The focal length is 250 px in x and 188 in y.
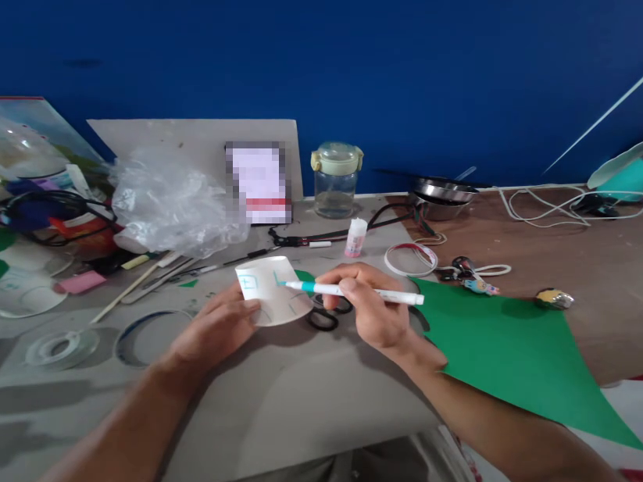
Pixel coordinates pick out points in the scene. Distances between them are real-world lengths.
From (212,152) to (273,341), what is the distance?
36.3 cm

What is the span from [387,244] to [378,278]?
23.3 centimetres

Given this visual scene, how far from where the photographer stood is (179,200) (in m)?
0.321

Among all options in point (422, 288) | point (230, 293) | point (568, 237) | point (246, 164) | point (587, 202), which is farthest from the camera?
point (587, 202)

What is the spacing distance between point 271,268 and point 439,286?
26.0 cm

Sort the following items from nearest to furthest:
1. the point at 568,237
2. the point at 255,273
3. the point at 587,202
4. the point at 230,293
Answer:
1. the point at 255,273
2. the point at 230,293
3. the point at 568,237
4. the point at 587,202

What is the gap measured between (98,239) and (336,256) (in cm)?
33.5

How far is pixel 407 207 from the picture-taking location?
0.511 metres

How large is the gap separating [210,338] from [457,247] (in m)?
0.413

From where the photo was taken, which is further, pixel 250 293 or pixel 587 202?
pixel 587 202

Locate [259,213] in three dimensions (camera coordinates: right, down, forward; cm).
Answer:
(-9.7, -5.6, 41.9)

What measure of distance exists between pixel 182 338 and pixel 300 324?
0.439 ft

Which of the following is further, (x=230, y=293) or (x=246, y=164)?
(x=246, y=164)

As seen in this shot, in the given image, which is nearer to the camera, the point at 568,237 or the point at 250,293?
the point at 250,293

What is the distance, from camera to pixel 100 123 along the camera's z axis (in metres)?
0.363

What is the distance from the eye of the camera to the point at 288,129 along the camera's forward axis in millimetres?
394

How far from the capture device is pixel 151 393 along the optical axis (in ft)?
0.720

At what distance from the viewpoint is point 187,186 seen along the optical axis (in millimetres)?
373

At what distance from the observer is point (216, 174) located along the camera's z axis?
0.396m

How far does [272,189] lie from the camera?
16.96 inches

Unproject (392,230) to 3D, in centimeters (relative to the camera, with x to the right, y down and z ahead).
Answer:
(13.3, -2.5, 45.6)

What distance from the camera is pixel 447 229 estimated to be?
0.460 m

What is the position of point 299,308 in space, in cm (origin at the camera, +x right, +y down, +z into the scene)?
(-2.1, 8.9, 24.5)
